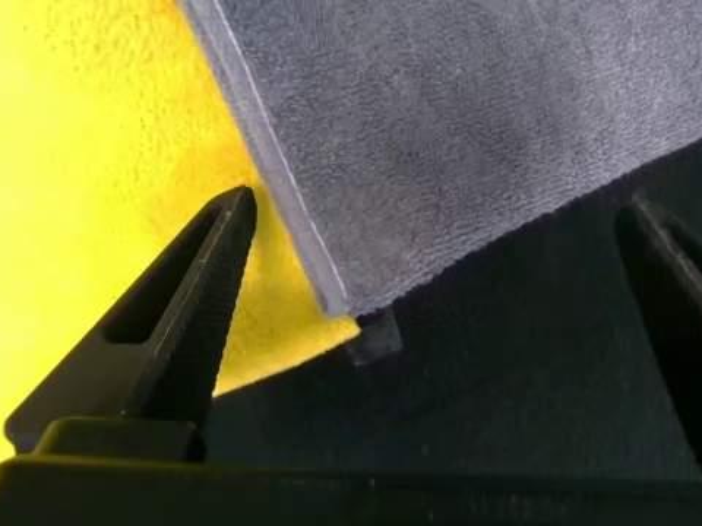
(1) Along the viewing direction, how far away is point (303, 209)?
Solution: 122 mm
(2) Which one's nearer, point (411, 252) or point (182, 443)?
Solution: point (182, 443)
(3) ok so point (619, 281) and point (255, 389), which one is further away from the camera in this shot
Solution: point (619, 281)
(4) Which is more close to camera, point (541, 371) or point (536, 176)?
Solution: point (536, 176)
